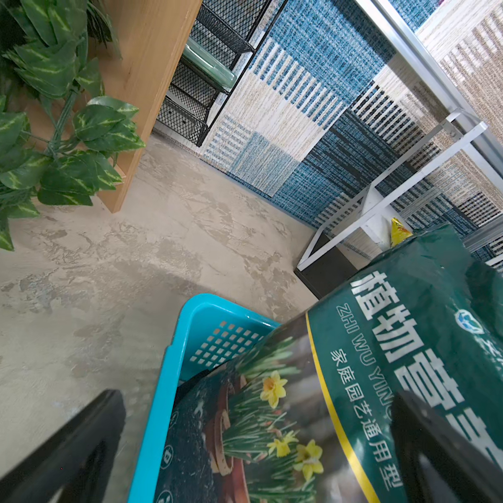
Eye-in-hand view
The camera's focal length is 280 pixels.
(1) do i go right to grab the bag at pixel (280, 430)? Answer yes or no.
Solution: yes
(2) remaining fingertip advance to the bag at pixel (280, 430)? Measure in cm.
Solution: roughly 7 cm
